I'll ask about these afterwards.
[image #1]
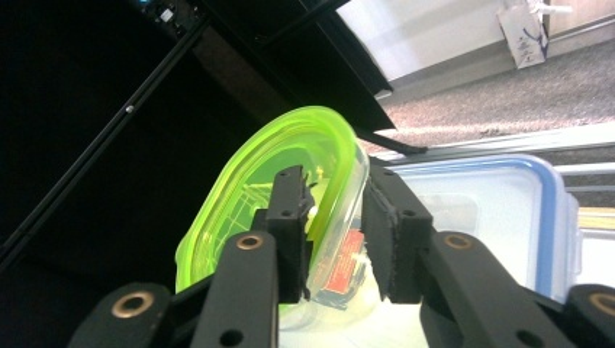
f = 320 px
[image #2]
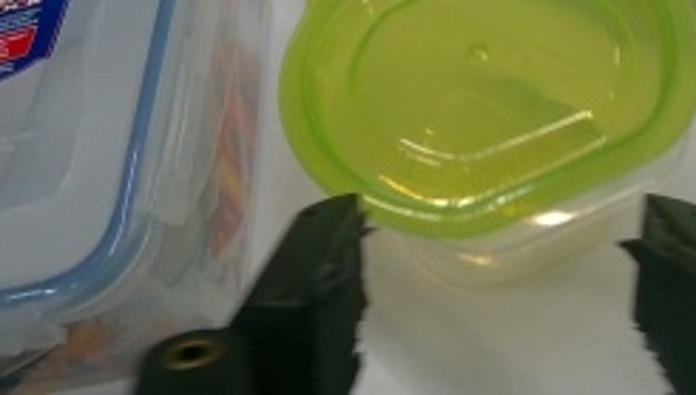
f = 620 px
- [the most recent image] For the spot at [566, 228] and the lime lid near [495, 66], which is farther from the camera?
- The spot at [566, 228].
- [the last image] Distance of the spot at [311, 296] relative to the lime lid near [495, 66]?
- About 0.3 ft.
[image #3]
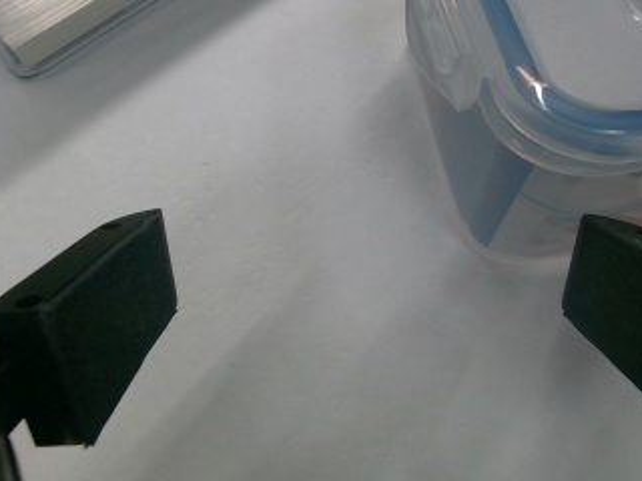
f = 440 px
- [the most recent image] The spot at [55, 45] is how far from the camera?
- About 0.6 ft.
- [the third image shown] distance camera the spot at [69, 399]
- About 0.2 ft.
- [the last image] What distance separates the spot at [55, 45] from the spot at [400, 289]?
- About 0.6 ft.
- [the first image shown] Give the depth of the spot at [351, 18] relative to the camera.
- About 5.4 ft.
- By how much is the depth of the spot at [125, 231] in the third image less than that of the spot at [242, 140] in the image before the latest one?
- 0.5 ft.
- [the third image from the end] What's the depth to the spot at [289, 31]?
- About 3.9 ft.
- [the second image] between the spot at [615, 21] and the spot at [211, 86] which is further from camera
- The spot at [211, 86].
